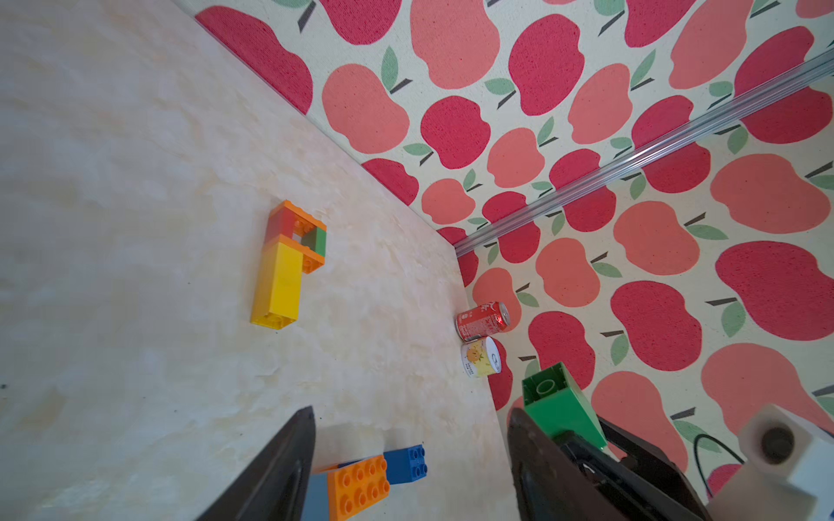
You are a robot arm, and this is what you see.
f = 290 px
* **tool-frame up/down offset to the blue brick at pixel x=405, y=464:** Down by 0.27 m.
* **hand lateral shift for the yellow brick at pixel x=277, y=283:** Left by 0.13 m.
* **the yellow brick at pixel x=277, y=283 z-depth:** 0.29 m.
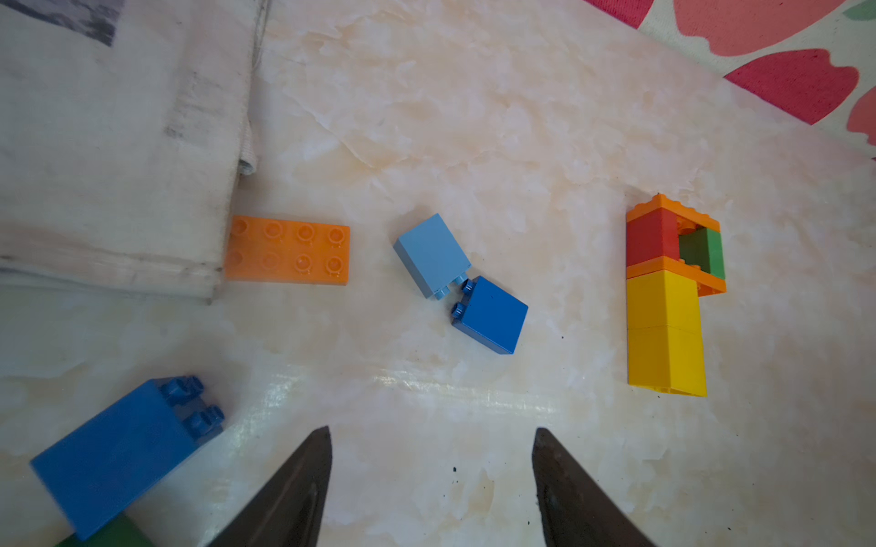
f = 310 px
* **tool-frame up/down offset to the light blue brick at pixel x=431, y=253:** Up by 0.01 m.
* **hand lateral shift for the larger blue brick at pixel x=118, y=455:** Left by 0.12 m.
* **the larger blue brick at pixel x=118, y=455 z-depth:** 0.11 m.
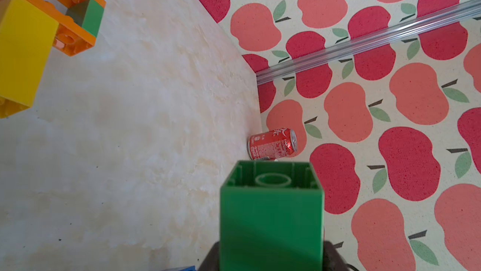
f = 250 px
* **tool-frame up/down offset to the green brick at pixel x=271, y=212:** Up by 0.03 m.
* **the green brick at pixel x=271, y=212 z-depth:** 0.08 m.
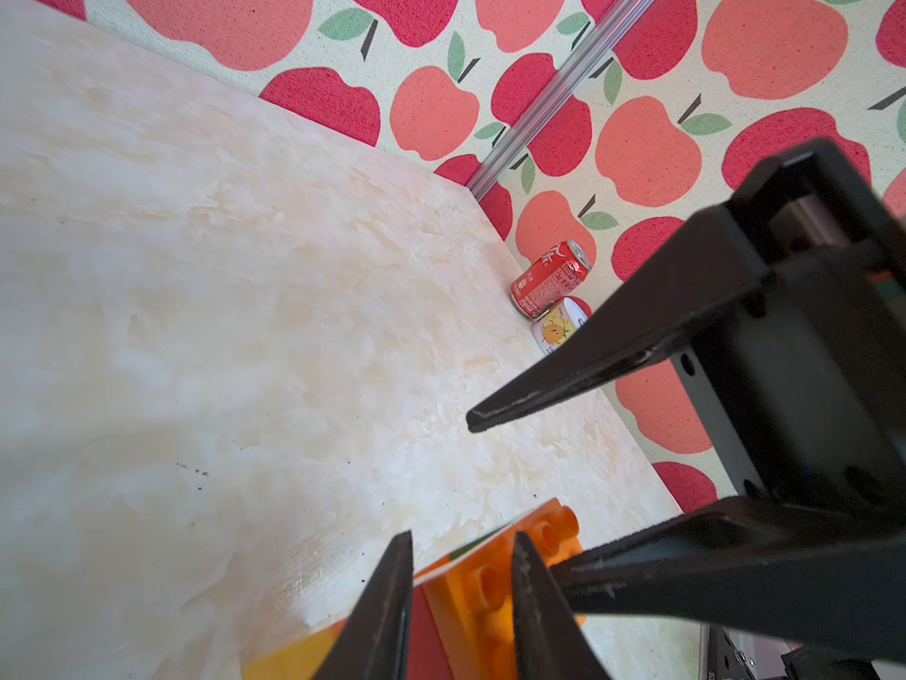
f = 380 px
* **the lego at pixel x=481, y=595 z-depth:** 0.09 m.
